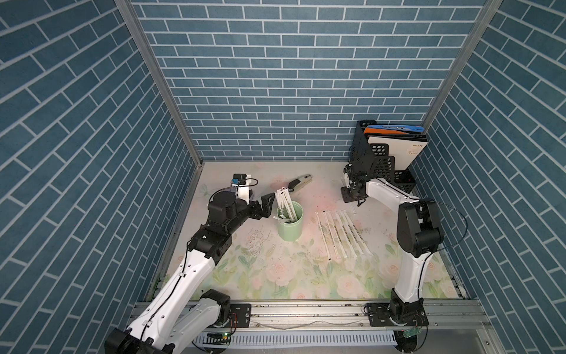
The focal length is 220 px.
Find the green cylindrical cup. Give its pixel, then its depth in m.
(291, 231), 0.874 m
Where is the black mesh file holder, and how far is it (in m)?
(364, 155), 0.971 m
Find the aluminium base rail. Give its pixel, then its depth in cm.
(442, 314), 77.3 cm
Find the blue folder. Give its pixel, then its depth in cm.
(408, 129), 96.9 cm
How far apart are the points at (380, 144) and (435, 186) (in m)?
0.35
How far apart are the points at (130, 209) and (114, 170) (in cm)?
14.9
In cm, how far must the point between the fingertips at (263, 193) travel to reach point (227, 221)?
21.1
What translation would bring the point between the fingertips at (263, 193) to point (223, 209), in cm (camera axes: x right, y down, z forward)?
-6.8, 2.6, -21.3
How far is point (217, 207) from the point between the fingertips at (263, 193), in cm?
23.7
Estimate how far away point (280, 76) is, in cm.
90.4
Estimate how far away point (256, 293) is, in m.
0.81
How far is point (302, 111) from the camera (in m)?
1.03
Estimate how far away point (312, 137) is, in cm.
114.8
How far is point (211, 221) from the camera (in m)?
0.56
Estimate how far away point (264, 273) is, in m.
0.85
